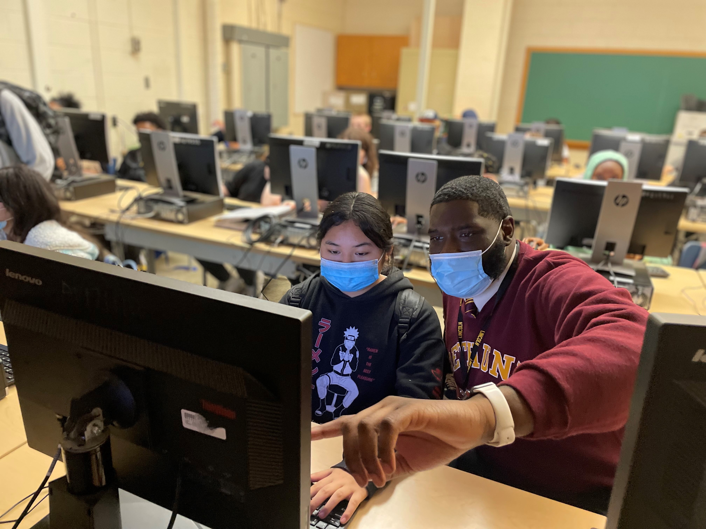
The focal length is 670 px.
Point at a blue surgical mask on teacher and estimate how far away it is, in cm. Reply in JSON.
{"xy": [461, 271], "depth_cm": 160.6}
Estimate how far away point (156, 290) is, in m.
1.013
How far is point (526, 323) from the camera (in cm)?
152.3
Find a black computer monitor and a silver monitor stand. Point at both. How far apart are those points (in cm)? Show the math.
Black computer monitor: at (587, 214), depth ≈ 268.8 cm
Silver monitor stand: at (615, 226), depth ≈ 261.0 cm
Gap in the image plane ≈ 10.0 cm
Depth gap = 268.8 − 261.0 = 7.8 cm
Straight-line distance = √(gap in the image plane² + depth gap²) = √(10.0² + 7.8²) = 12.7 cm
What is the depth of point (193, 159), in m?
3.344
